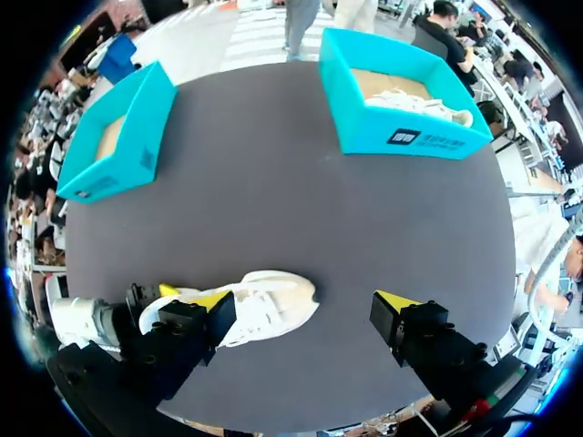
Tell me the distance from the viewpoint to the spot at <301, 173>. ~34.0 cm
Looking from the camera, how much further away is the spot at <363, 157> than the spot at <350, 349>? ~5.6 cm
What distance is the spot at <332, 284> from the camera at? ~31.5 cm
Less than 62 cm from the camera: is that where the spot at <233, 101> is? yep
